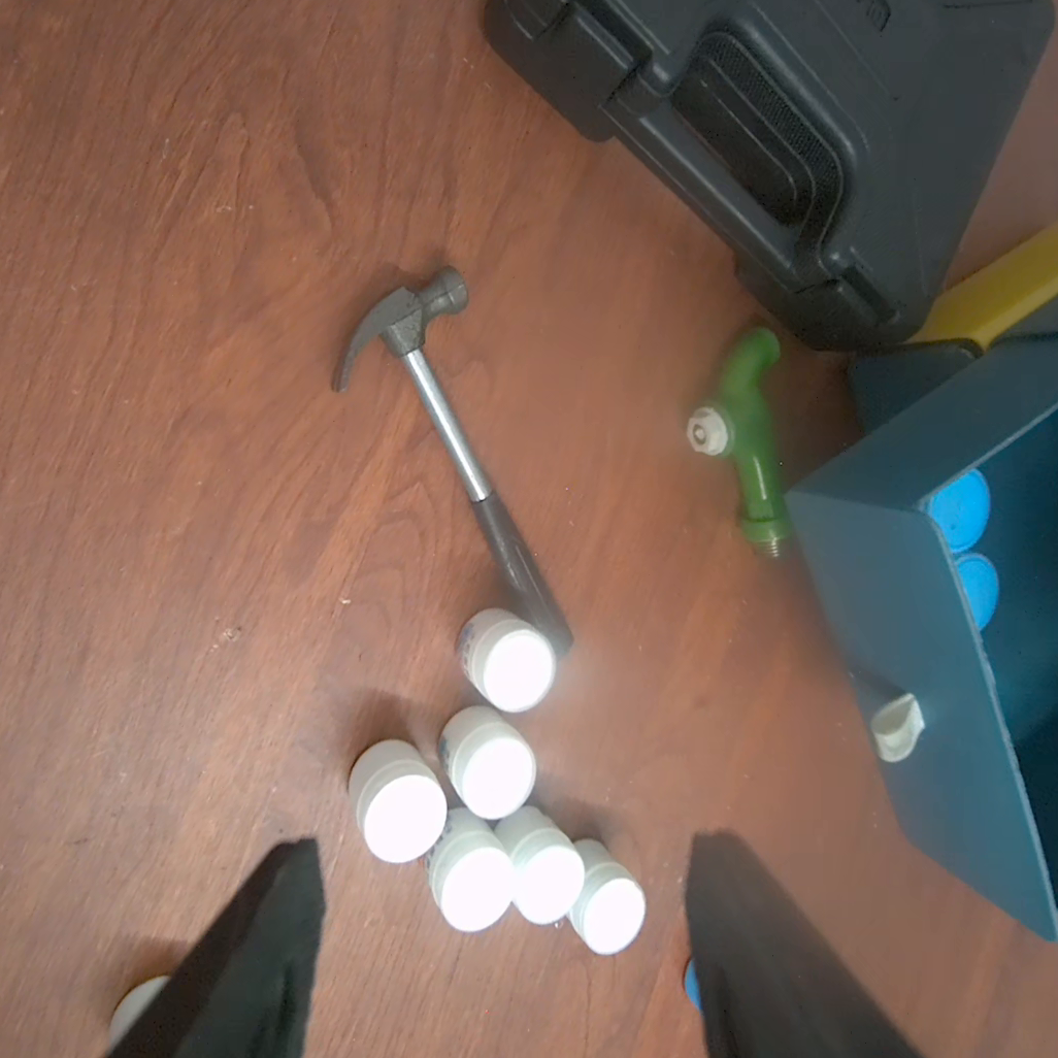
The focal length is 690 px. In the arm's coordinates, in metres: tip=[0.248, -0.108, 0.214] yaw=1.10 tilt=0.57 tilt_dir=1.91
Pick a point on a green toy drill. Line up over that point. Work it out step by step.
Green toy drill: pixel (751, 441)
Going straight down, the gripper lands at: (306, 563)
Error right in the image ≈ 0.208 m
Error up in the image ≈ 0.044 m
Image right, in the arm's axes = (cos(yaw), sin(yaw)) = (cos(1.10), sin(1.10)) = (0.454, 0.891)
Image up, in the arm's axes = (-sin(yaw), cos(yaw)) = (-0.891, 0.454)
Move = error right * image right + error up * image up = 0.208 * (0.454, 0.891) + 0.044 * (-0.891, 0.454) = (0.055, 0.205) m
Target = tip + move = (0.248, -0.108) + (0.055, 0.205) = (0.303, 0.097) m
Length of the move = sqrt(0.055^2 + 0.205^2) = 0.212 m
Lined up to begin with (within 0.02 m)? 0.212 >= 0.02, so no
